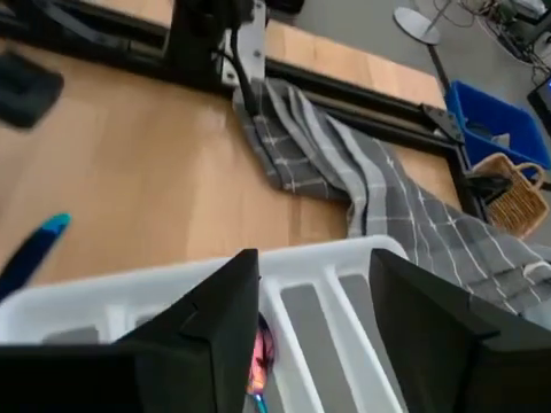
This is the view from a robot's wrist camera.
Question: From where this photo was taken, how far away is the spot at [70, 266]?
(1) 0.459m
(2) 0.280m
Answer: 2

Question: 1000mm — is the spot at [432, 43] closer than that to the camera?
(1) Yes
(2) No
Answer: 2

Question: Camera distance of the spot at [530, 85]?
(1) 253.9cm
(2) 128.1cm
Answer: 1

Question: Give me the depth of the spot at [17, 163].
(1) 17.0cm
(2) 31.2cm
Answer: 2

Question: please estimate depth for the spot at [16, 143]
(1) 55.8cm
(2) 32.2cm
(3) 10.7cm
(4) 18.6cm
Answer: 2

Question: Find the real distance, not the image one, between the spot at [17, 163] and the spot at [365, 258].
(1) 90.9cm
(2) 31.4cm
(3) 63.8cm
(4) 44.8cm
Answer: 2

